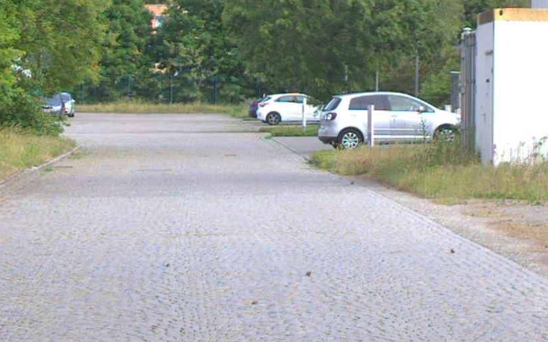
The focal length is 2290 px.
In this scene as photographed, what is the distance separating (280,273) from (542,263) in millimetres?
2694

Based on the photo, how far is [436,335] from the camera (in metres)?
14.3

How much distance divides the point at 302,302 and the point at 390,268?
124 inches

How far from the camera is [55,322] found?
593 inches

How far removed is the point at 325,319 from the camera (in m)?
15.3

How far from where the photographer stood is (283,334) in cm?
1428

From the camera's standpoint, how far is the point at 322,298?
1682cm

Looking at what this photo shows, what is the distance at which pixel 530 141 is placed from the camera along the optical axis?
36.1 metres

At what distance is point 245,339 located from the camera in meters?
14.1

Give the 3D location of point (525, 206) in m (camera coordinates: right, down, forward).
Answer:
(3.27, 0.46, 29.94)

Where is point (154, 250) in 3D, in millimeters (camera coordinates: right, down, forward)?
(-1125, 748, 21522)

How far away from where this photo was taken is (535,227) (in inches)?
1027

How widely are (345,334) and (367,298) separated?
8.70 ft

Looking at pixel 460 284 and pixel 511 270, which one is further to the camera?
pixel 511 270

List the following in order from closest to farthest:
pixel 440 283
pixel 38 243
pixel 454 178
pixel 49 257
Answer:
pixel 440 283, pixel 49 257, pixel 38 243, pixel 454 178

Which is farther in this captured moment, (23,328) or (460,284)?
(460,284)

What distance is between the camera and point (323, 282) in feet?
59.9

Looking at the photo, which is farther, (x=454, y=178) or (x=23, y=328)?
(x=454, y=178)

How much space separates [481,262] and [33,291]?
464 centimetres

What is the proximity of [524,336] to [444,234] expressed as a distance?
10.2 metres

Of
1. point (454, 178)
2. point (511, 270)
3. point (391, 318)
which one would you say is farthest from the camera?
point (454, 178)

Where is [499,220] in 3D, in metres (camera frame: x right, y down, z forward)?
(2.63, 0.57, 26.73)

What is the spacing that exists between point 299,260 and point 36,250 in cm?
296
